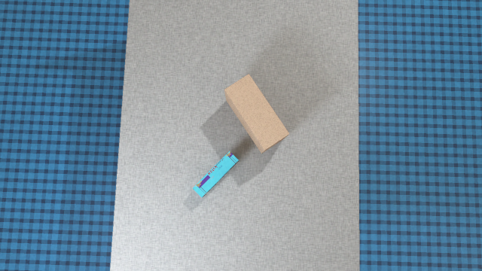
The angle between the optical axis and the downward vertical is 7°.
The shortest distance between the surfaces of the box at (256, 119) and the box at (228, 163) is 0.076 meters.
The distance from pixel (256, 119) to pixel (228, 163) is 0.174 meters.
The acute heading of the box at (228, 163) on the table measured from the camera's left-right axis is 45°.
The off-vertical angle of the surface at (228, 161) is 89°.
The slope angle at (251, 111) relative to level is 0°.
